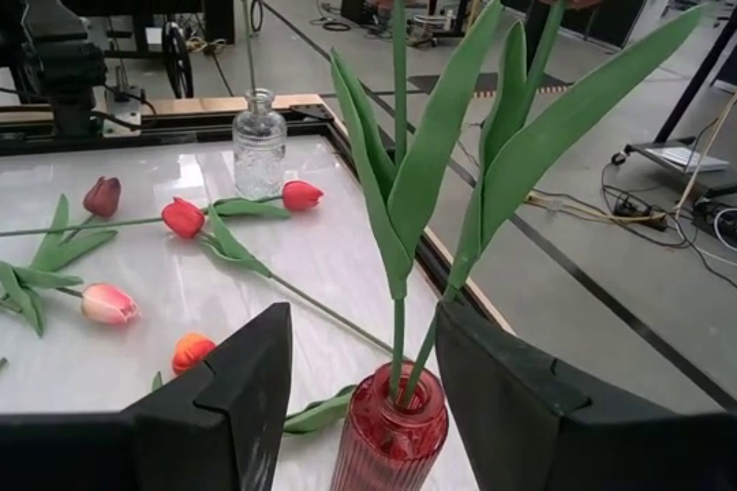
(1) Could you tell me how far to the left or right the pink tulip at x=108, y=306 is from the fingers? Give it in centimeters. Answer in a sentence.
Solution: Relative to the jaws, the side-to-side position of the pink tulip at x=108, y=306 is 19.3cm left.
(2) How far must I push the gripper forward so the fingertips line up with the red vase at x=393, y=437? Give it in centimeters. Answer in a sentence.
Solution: The forward offset of the red vase at x=393, y=437 from the gripper's fingertips along the approach axis is 6.3cm.
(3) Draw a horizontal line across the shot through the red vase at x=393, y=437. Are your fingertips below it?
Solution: No.
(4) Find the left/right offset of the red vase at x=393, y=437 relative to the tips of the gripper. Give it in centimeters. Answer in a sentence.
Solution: The lateral move that lines the hand up with the red vase at x=393, y=437 is 2.2cm right.
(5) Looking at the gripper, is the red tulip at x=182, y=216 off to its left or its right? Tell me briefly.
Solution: The red tulip at x=182, y=216 lies to the gripper's left.
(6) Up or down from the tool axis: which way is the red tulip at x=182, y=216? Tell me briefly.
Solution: It's down in the gripper's frame.
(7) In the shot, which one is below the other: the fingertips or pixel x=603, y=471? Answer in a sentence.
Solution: Pixel x=603, y=471 appears below the fingertips in the shot.
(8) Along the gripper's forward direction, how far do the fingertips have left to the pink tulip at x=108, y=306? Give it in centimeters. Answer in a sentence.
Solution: Along the gripper's pointing direction, the pink tulip at x=108, y=306 lies ahead of the fingertips by 23.5cm.
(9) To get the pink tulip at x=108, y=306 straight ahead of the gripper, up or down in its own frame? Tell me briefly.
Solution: The gripper should go down.
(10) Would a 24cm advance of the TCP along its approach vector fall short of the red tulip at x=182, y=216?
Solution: yes
